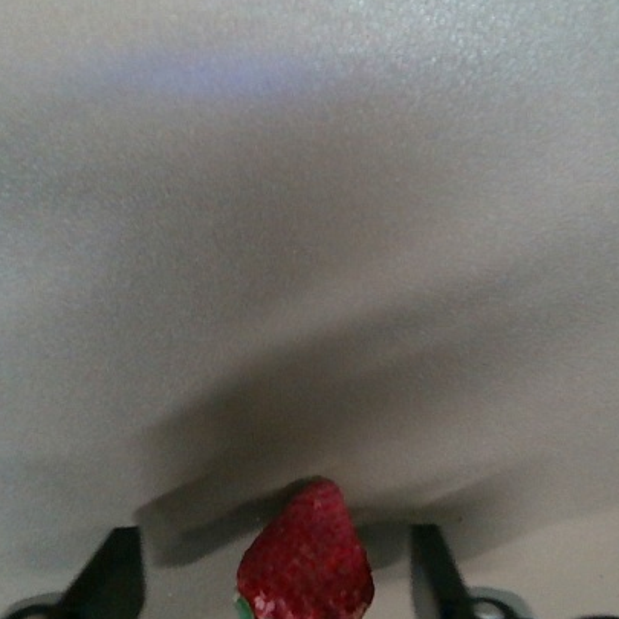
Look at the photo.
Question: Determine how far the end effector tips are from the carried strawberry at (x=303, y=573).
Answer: About 0.029 m straight-line.

